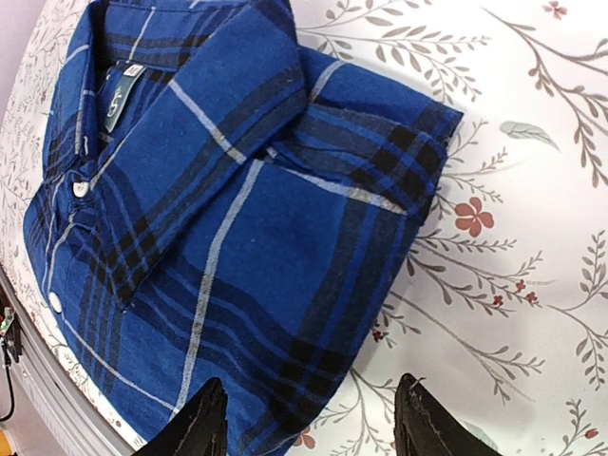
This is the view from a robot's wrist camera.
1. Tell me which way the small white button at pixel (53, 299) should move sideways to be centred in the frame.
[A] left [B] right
[B]
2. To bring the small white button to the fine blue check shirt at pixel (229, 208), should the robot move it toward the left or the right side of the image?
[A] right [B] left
[A]
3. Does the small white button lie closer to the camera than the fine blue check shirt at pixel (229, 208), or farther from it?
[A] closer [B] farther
[B]
